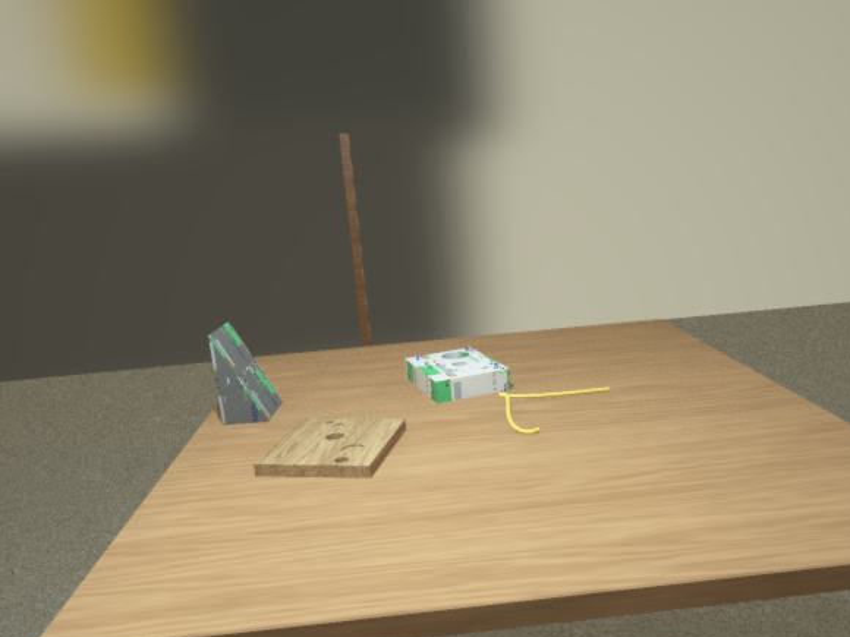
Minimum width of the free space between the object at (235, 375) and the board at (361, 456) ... 9 cm
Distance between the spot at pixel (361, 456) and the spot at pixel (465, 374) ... 32 cm
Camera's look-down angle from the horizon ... 12°
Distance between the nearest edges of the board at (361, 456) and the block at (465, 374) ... 12 cm
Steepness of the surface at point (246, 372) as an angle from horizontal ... 64°
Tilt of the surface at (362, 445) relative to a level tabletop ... 4°
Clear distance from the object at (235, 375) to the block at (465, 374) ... 23 cm
